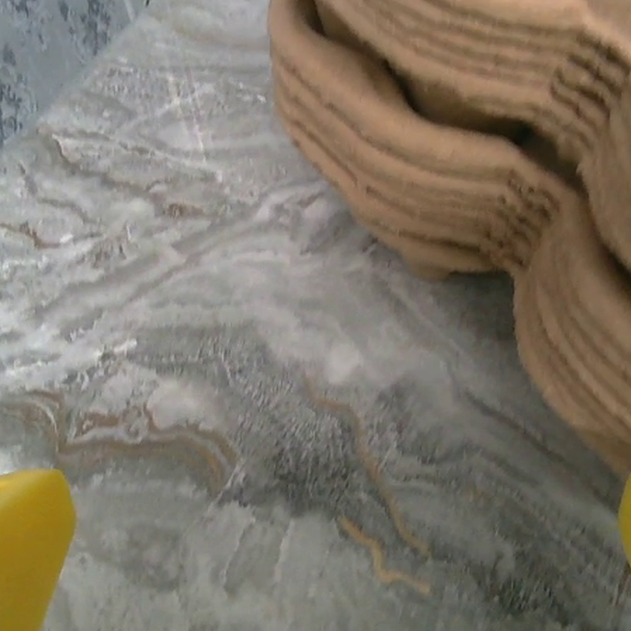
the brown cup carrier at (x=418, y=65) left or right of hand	right
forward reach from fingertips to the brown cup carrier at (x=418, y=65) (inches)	2
